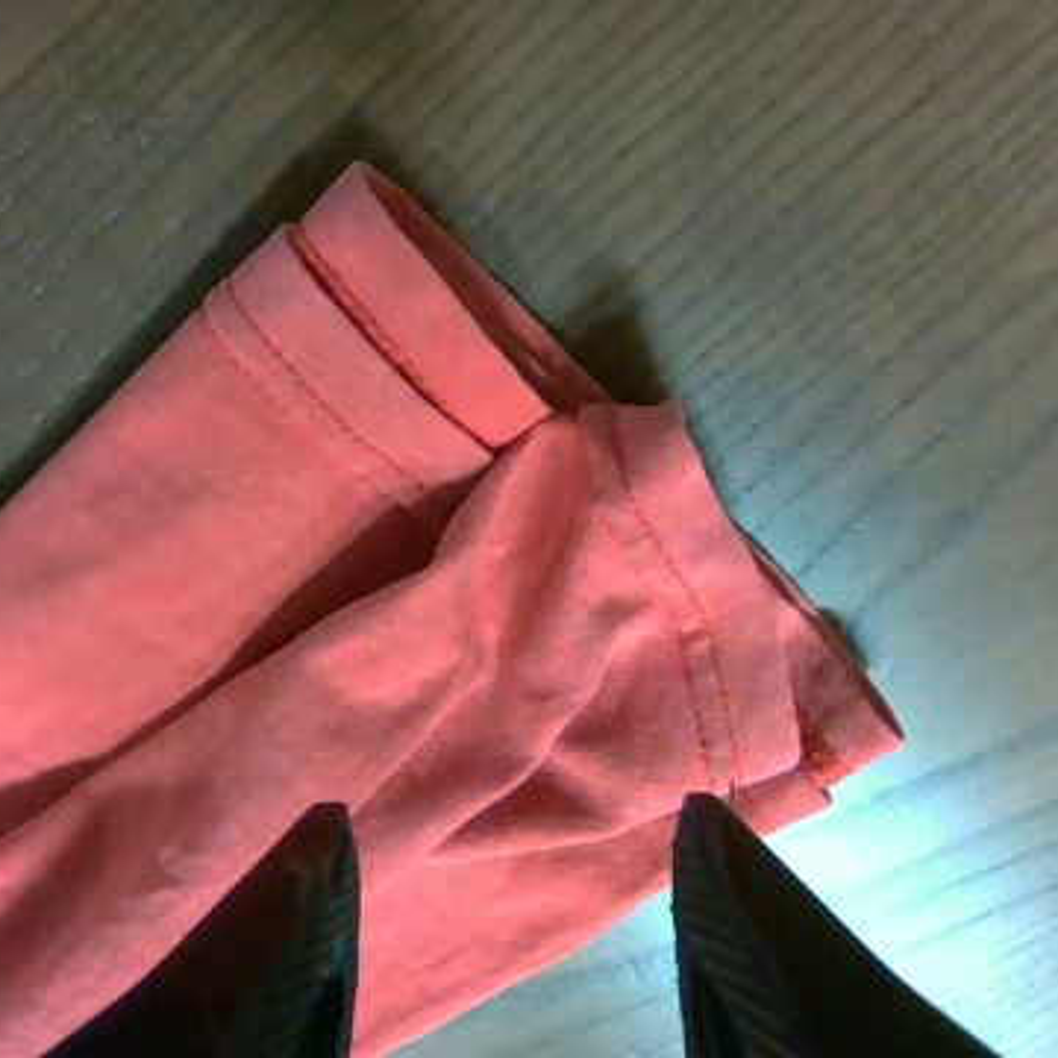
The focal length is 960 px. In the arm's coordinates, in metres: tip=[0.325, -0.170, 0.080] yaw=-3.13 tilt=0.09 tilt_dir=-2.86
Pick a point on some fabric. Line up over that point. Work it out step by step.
Fabric: pixel (371, 583)
Spot straight below the gripper: (473, 553)
Gap right in the picture ≈ -0.019 m
Gap up in the picture ≈ -0.012 m
Picture right, in the arm's axes = (cos(yaw), sin(yaw)) = (cos(-3.13), sin(-3.13)) = (-1.000, -0.012)
Picture up, in the arm's axes = (-sin(yaw), cos(yaw)) = (0.012, -1.000)
Move = gap right × picture right + gap up × picture up = -0.019 × (-1.000, -0.012) + (-0.012) × (0.012, -1.000) = (0.019, 0.012) m
Target = tip + move = (0.325, -0.170) + (0.019, 0.012) = (0.344, -0.158) m
Length of the move = √(0.019² + 0.012²) = 0.022 m
Lined up before moving (within 0.02 m)? 0.022 ≥ 0.02, so no
